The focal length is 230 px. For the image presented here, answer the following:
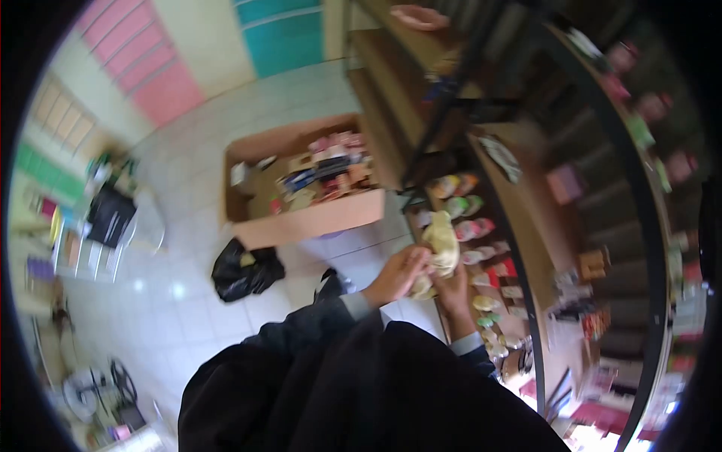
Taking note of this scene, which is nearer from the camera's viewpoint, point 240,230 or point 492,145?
point 492,145

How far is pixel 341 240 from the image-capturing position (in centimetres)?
130.6

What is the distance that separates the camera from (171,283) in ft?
3.762

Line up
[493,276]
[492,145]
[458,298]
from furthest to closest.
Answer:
[493,276]
[492,145]
[458,298]

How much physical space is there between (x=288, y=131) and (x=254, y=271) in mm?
821

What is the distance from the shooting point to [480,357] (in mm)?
332

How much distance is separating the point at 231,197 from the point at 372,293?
2.171 ft

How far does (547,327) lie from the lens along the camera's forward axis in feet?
1.531

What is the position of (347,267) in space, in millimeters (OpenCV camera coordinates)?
(-88, 190, 1317)

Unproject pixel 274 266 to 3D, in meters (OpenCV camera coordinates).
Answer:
(-0.518, 0.191, 1.287)

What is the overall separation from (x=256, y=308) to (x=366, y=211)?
894mm

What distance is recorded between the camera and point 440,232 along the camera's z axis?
0.379 meters

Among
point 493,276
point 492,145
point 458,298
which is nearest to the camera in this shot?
point 458,298

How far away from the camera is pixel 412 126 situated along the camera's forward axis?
102.9 cm

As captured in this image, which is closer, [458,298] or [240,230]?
[458,298]

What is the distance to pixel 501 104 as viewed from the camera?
571 mm

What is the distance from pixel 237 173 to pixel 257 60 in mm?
1363

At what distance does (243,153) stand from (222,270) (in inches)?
29.99

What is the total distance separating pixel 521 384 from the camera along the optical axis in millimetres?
711

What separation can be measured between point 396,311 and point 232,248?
3.350 feet

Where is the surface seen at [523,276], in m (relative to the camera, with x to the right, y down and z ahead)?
(0.444, 0.117, 0.520)

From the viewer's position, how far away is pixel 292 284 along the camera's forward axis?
127.4 centimetres
